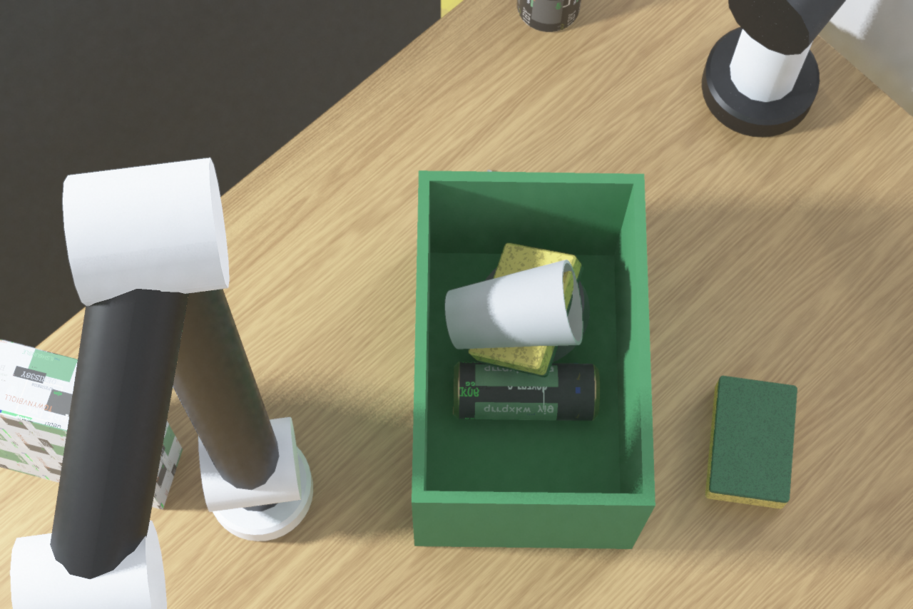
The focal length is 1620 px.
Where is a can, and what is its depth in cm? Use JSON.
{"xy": [526, 393], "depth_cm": 147.9}
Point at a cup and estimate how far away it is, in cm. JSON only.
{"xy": [516, 311], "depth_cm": 141.1}
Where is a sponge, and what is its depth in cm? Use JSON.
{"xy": [752, 442], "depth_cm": 149.1}
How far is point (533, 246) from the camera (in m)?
1.563
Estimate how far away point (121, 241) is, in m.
0.870
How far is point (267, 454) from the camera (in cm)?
132.0
